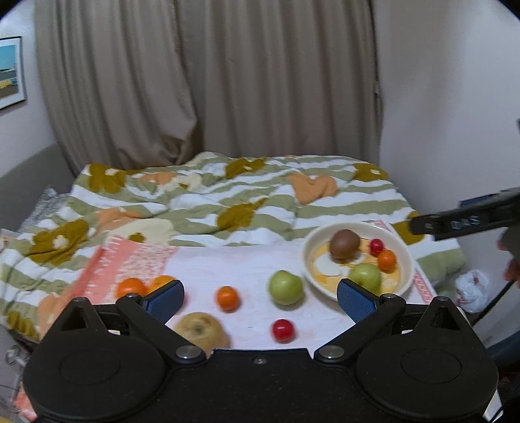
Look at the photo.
Q: How wide does the small orange measure? I need it in millimeters. No need to be exact. Tell me briefly.
A: Approximately 36 millimetres.
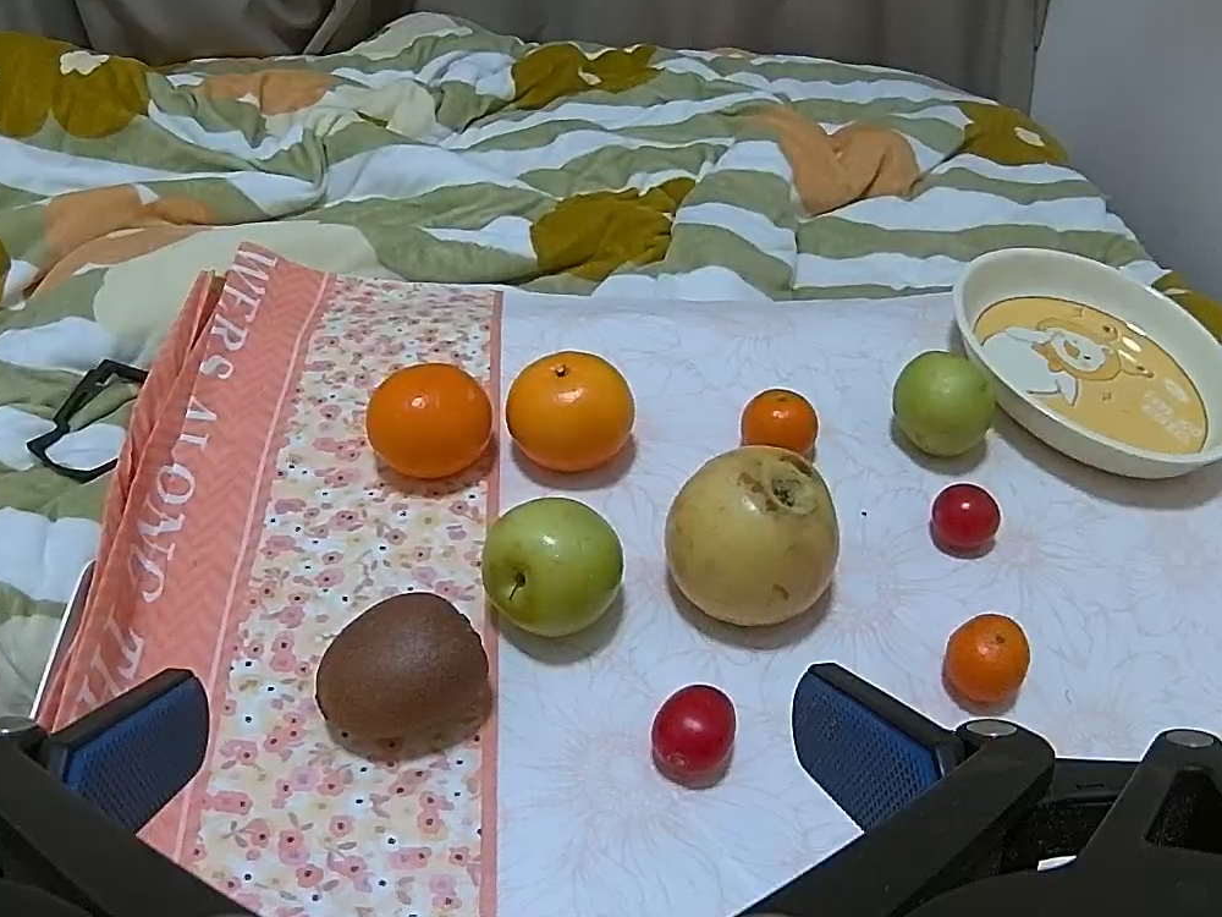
Q: How wide does the fuzzy brown kiwi measure? I need it in millimeters. No need to be exact. Tell me briefly.
A: Approximately 63 millimetres.
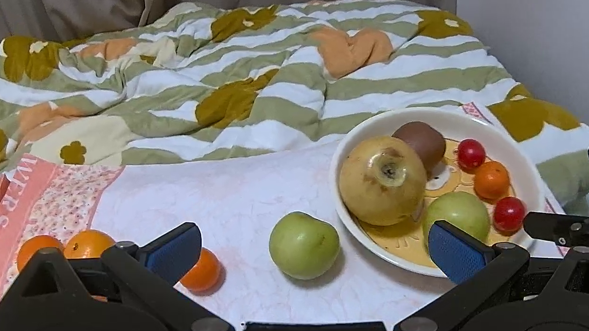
Q: How wide does the loose green apple measure? I need it in millimeters. No need to be exact. Tell me briefly.
A: Approximately 53 millimetres.
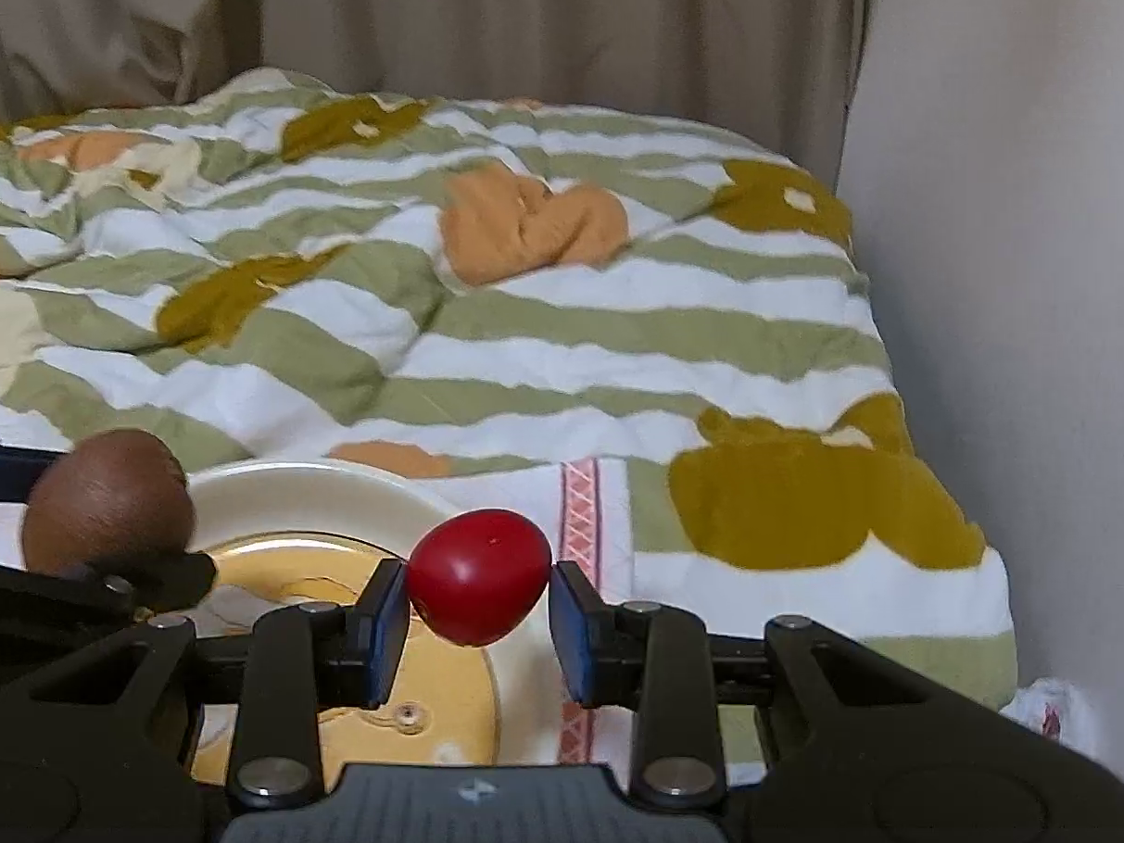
Q: How wide does the glossy red tomato measure? I need it in millimeters. No need to be exact. Tell me briefly.
A: Approximately 31 millimetres.
